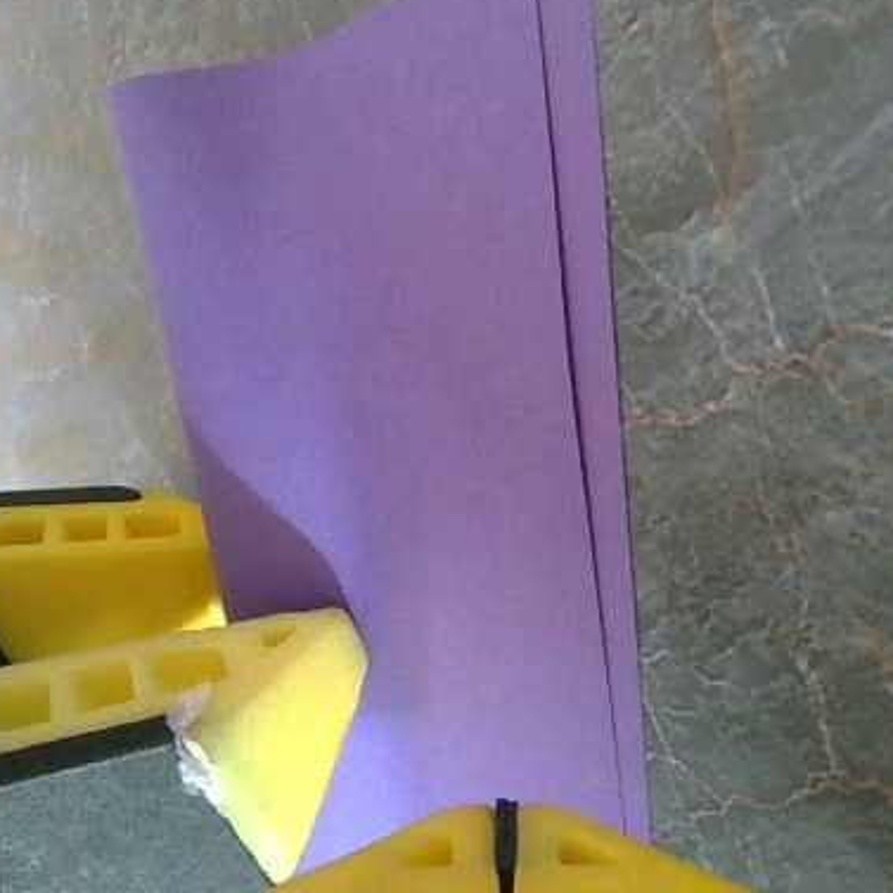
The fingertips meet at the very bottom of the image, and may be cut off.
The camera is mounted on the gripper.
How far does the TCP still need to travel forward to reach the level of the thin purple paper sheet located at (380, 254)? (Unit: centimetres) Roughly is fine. 6
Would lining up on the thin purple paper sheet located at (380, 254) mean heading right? no
